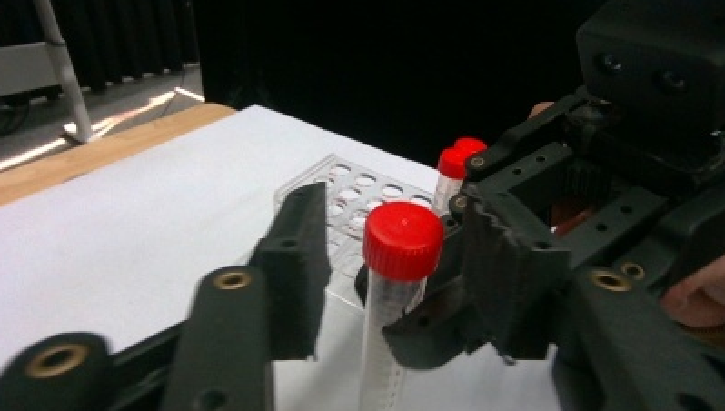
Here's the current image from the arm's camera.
**The red-capped tube at (398, 257) or the spot at (298, 255), farther from camera?**
The red-capped tube at (398, 257)

**Would you say the spot at (29, 57) sits under 600 millimetres away from the camera? (yes/no)**
No

**Depth to the spot at (115, 302), please.**
280 millimetres

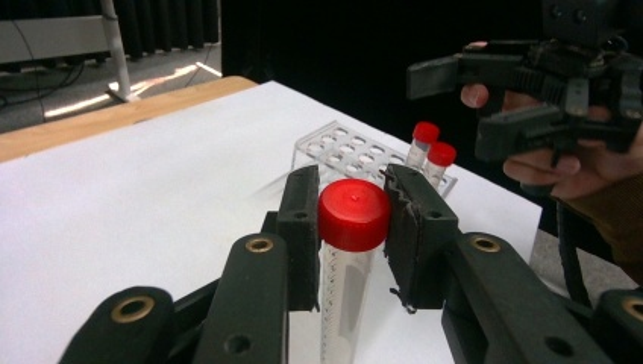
**The spot at (205, 49) or the spot at (601, 282), farther from camera?**
The spot at (205, 49)

**Would you say the spot at (76, 21) sits under 670 millimetres away from the camera? (yes/no)**
No

**Depth to the spot at (34, 335), please.**
225 millimetres

